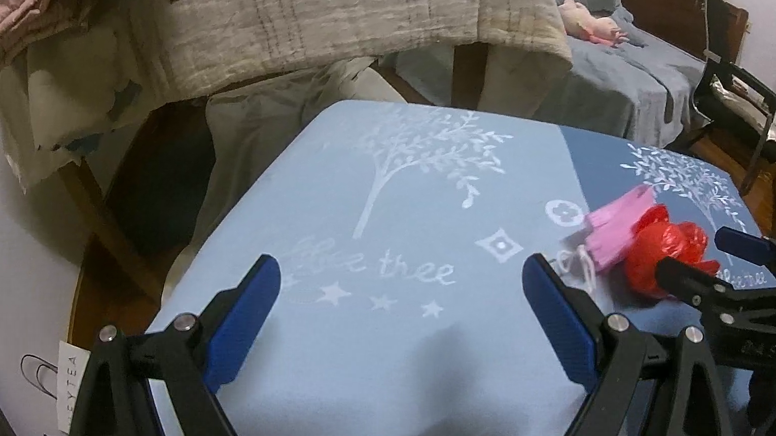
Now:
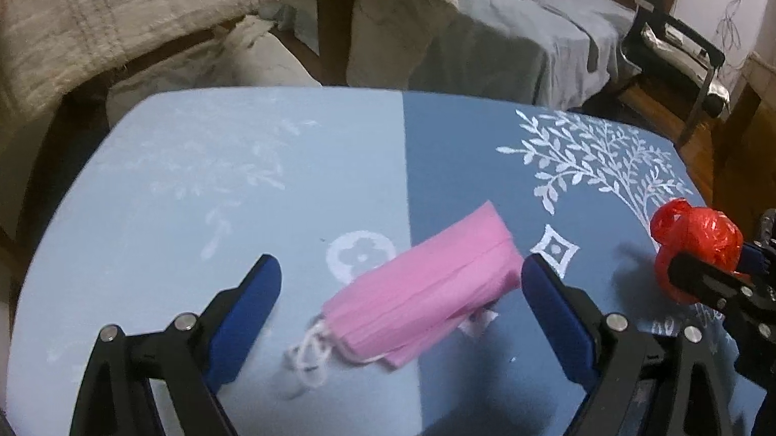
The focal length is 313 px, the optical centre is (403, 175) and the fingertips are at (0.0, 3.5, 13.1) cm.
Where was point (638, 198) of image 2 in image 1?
[704, 204]
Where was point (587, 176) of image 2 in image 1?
[672, 186]
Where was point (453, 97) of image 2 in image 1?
[583, 130]
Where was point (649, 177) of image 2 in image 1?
[711, 192]
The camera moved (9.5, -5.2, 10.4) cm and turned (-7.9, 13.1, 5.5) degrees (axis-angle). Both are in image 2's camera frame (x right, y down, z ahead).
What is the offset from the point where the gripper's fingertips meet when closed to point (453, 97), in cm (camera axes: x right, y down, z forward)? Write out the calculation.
Match in image 1: (583, 130)
Lens distortion: too large to triangulate
Depth by eye ≈ 24.6 cm
Right of the camera ≈ 4.1 cm
Down from the camera ≈ -6.4 cm
From the fingertips = (right, down, depth) - fingertips = (4.1, -6.4, 24.6) - (0.0, 3.5, 13.1) = (4.1, -9.9, 11.5) cm
Between the fingers? no
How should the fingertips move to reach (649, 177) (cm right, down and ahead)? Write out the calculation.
Match in image 1: (711, 192)
Lens distortion: too large to triangulate
Depth by eye ≈ 21.2 cm
Right of the camera ≈ 21.7 cm
Down from the camera ≈ 0.2 cm
From the fingertips = (right, down, depth) - fingertips = (21.7, 0.2, 21.2) - (0.0, 3.5, 13.1) = (21.7, -3.3, 8.1) cm
Between the fingers? no
